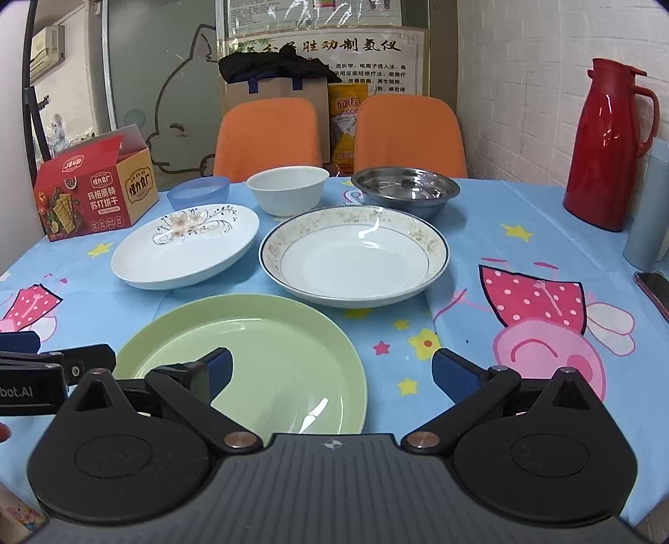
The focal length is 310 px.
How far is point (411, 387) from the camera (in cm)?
19.0
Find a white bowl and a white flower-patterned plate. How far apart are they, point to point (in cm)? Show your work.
White bowl: pixel (287, 191), depth ≈ 37.7 cm
White flower-patterned plate: pixel (342, 255), depth ≈ 32.9 cm
Difference across the image ≈ 10.7 cm
Depth difference = 37.7 - 32.9 = 4.8 cm
Straight-line distance = √(difference across the image² + depth difference²) = √(10.7² + 4.8²) = 11.7 cm
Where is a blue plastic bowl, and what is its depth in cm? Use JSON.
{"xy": [203, 186], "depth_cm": 47.2}
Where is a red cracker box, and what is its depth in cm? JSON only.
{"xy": [98, 186], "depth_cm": 38.7}
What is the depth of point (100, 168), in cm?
37.4
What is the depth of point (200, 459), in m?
0.046
